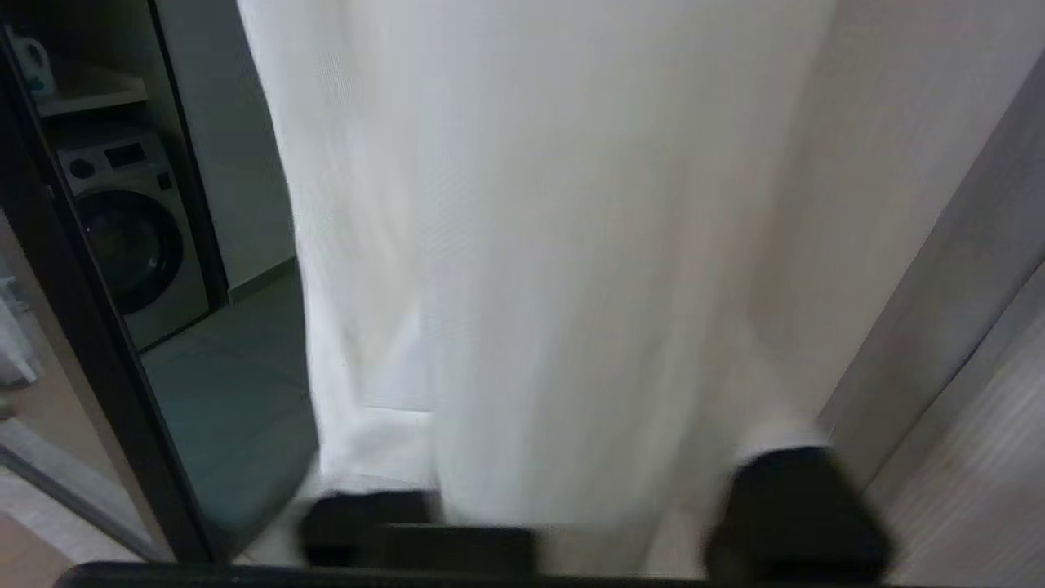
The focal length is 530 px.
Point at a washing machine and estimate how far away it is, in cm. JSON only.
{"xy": [121, 180], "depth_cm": 189.0}
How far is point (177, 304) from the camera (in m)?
2.225
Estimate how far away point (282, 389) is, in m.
2.029
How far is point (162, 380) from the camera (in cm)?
203.5
